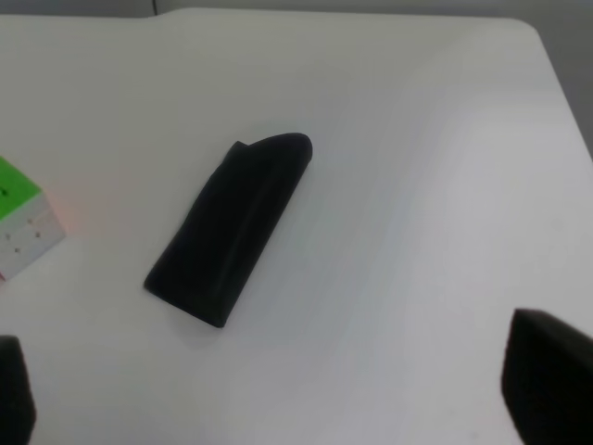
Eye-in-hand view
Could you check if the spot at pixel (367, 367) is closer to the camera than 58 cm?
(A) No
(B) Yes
(B)
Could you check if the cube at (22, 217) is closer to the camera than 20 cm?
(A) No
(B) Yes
(A)
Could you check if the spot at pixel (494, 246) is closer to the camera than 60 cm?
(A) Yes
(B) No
(A)
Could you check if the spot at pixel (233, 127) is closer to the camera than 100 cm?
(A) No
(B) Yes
(B)
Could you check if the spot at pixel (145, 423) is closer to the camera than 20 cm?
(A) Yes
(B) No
(B)
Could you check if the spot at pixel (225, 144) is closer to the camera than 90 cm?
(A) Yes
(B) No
(A)
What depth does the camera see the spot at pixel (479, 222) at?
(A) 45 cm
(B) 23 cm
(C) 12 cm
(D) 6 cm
(A)
